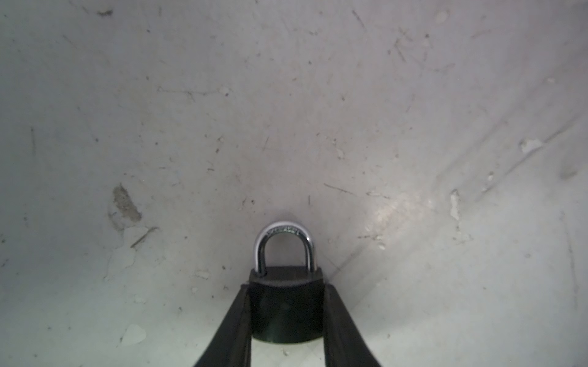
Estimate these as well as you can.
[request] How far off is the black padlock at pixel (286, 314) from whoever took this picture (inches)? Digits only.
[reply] 3.4
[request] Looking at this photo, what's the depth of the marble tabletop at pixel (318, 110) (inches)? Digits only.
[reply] 3.3
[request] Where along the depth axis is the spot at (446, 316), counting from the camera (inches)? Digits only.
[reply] 3.7
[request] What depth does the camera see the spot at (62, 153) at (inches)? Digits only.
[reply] 3.8
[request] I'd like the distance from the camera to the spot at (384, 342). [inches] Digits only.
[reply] 3.9
